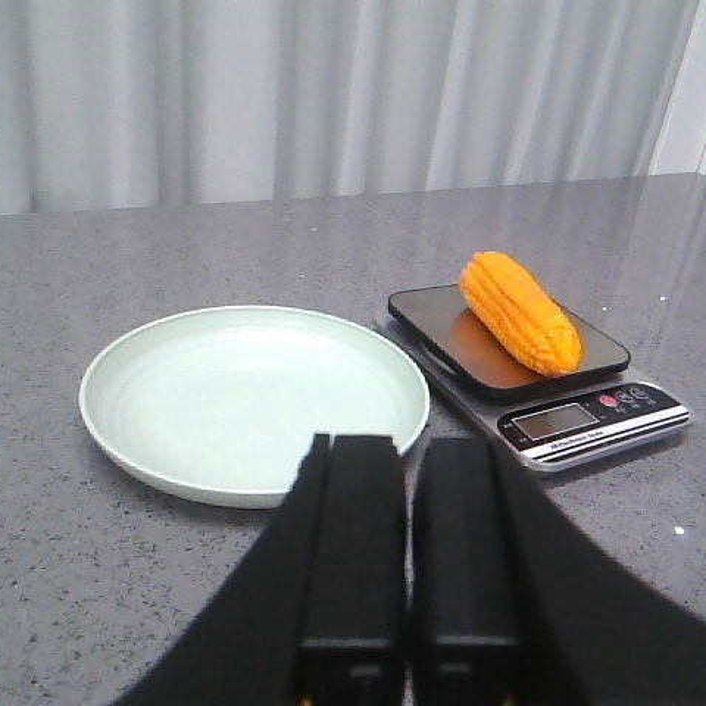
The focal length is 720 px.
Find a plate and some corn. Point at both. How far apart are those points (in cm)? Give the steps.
Plate: at (205, 403), depth ~ 43.8 cm
Corn: at (503, 293), depth ~ 49.2 cm
Difference in the image plane ~ 20.0 cm
Depth difference = 49.2 - 43.8 = 5.4 cm
Straight-line distance = sqrt(difference in the image plane**2 + depth difference**2) = sqrt(20.0**2 + 5.4**2) = 20.7 cm
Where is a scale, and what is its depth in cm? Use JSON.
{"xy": [562, 422], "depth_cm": 44.2}
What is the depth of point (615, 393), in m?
0.48
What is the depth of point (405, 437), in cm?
41.2
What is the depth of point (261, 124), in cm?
76.0
